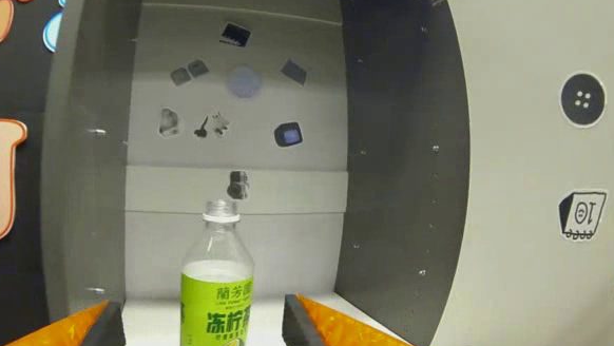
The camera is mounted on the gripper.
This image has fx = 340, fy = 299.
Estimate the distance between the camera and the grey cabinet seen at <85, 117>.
about 8.2 inches
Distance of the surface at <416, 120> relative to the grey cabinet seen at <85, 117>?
about 14.5 inches
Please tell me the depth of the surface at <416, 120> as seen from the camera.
about 16.2 inches
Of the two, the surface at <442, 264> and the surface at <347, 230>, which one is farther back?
the surface at <347, 230>
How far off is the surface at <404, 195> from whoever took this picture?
about 17.0 inches
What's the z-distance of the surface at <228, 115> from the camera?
about 19.7 inches
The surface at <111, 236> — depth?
about 13.0 inches
